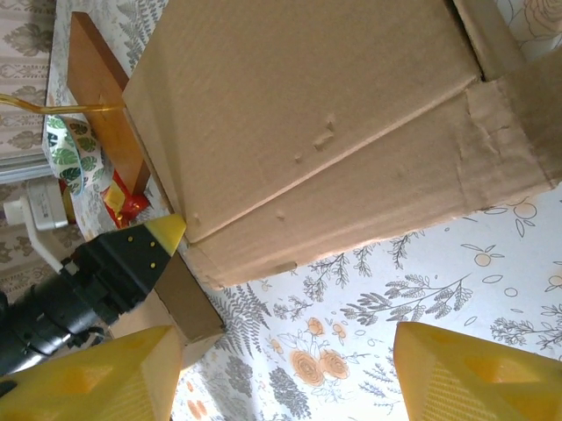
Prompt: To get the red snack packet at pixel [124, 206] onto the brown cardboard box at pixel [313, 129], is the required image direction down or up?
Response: up

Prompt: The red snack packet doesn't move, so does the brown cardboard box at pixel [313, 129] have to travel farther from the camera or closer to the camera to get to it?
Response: farther

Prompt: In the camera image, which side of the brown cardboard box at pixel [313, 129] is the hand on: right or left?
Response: left

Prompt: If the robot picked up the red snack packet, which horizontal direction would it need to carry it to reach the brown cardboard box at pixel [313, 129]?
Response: right

